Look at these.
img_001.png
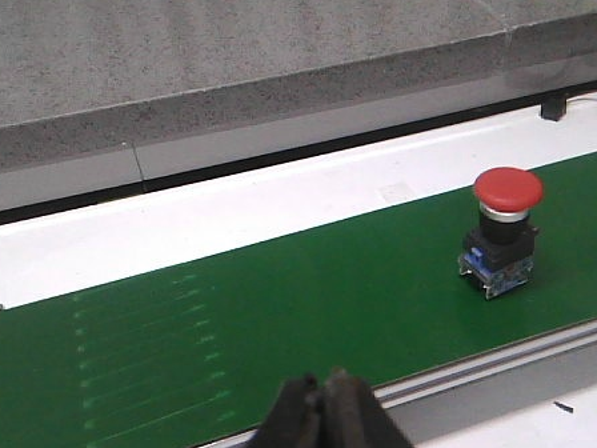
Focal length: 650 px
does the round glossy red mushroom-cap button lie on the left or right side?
right

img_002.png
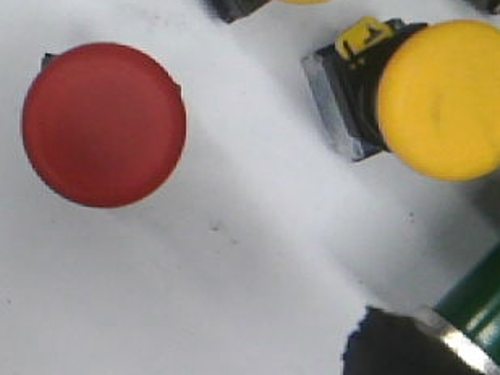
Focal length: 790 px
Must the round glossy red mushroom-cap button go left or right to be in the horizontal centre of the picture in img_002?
right

